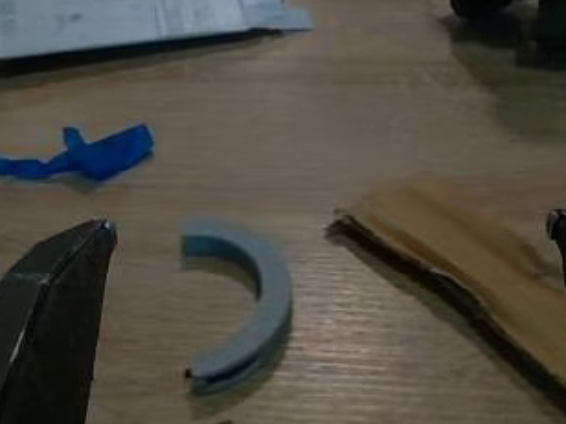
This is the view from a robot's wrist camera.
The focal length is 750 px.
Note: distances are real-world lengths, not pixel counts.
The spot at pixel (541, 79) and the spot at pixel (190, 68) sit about 0.165 meters from each other.
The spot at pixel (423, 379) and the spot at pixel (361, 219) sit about 0.064 meters from each other.
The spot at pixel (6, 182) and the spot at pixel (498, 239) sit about 0.191 meters from each other.
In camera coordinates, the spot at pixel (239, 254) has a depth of 0.258 meters.
